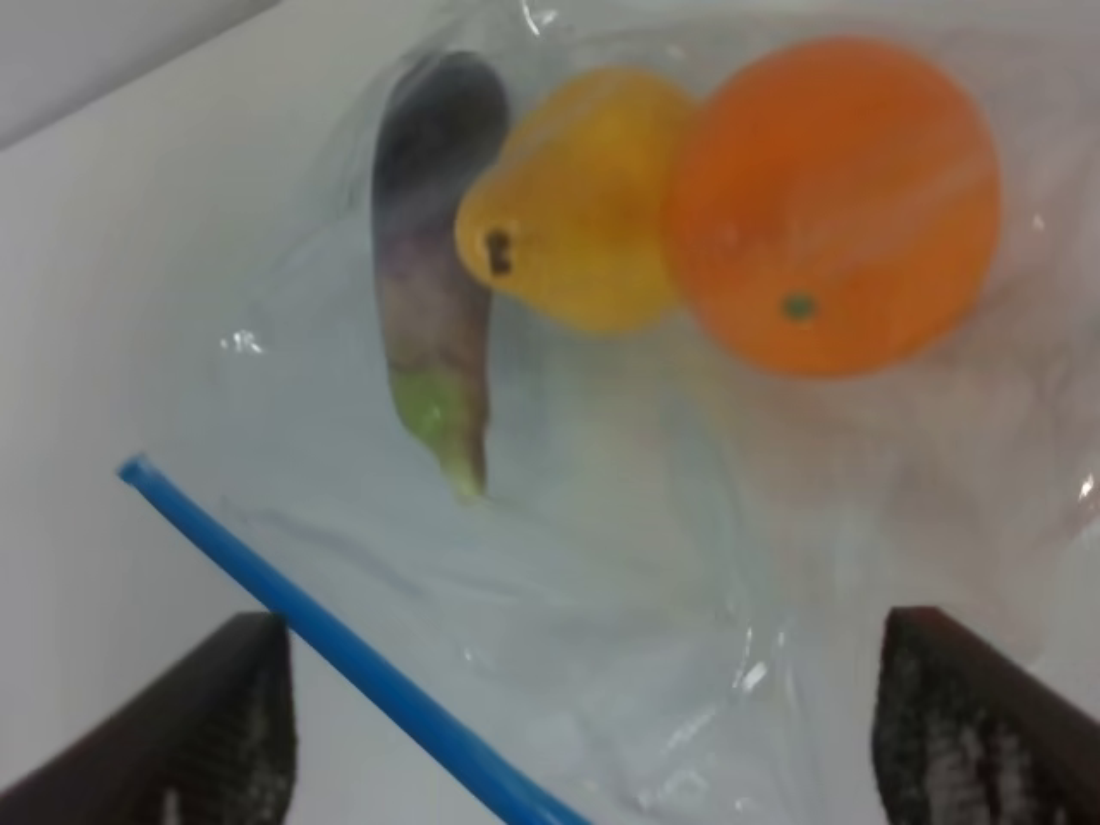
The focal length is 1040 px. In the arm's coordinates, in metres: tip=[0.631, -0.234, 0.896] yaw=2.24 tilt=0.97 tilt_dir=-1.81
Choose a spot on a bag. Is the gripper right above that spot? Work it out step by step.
Bag: pixel (568, 566)
Where the gripper would land: (1023, 716)
Gap right in the picture: about -0.129 m
Gap up in the picture: about 0.048 m
Picture right, in the arm's axes = (cos(yaw), sin(yaw)) = (cos(2.24), sin(2.24)) = (-0.620, 0.784)
Picture up, in the arm's axes = (-sin(yaw), cos(yaw)) = (-0.784, -0.620)
Move = gap right * picture right + gap up * picture up = -0.129 * (-0.620, 0.784) + 0.048 * (-0.784, -0.620) = (0.042, -0.131) m
Goal = tip + move = (0.631, -0.234) + (0.042, -0.131) = (0.673, -0.365) m
Length of the move = sqrt(0.042^2 + (-0.131)^2) = 0.138 m
Lined up (within 0.02 m)? 0.138 >= 0.02, so no
